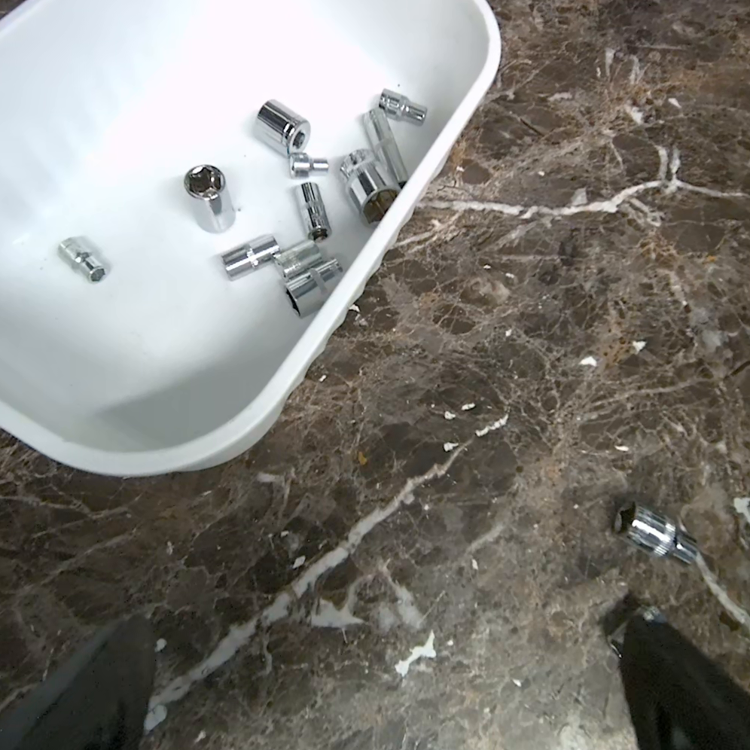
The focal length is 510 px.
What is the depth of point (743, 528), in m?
0.224
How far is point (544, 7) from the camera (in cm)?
32.9
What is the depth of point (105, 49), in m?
0.221
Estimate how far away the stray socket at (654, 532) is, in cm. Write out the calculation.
Real size ≈ 3.9 cm
Opposite edges: (616, 513), (699, 556)
Size in pixels = sqrt((699 - 616)^2 + (556 - 513)^2) = 93 px
Depth = focal length * real size / size in pixels = 510 * 3.9 / 93 = 21.4 cm
